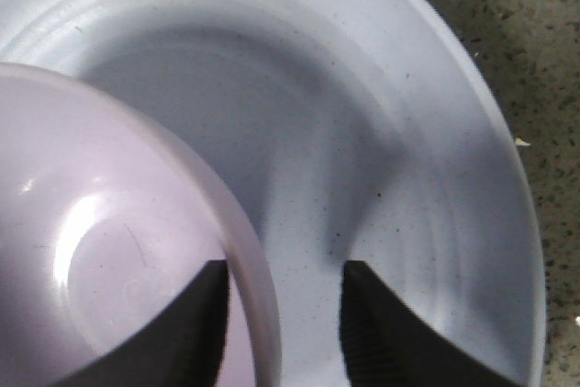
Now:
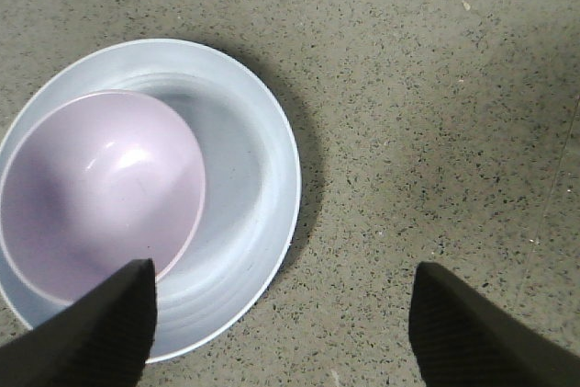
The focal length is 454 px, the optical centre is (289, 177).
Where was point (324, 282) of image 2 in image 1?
out of view
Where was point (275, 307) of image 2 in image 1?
out of view
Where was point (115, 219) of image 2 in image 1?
[109, 313]
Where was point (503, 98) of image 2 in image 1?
out of view
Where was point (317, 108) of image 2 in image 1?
out of view
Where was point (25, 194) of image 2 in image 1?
out of view
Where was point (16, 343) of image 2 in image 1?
on the gripper
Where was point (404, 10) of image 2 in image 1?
out of view
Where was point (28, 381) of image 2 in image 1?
on the gripper
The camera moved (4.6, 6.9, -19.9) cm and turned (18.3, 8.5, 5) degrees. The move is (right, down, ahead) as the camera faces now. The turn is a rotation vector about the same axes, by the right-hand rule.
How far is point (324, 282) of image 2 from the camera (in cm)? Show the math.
Match in image 1: out of view, so can't triangulate
Depth by eye: about 30.0 cm
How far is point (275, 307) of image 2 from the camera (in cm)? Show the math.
Match in image 1: out of view, so can't triangulate
Depth by eye: about 30.0 cm
